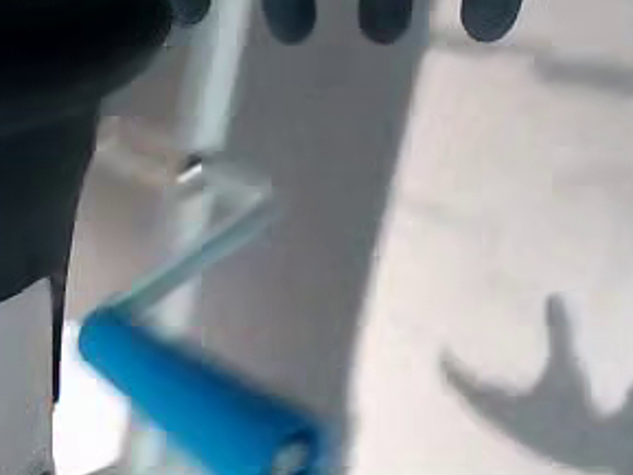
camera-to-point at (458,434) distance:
0.636 meters.
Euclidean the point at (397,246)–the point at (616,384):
0.210 meters.
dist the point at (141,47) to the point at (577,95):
0.541 meters.
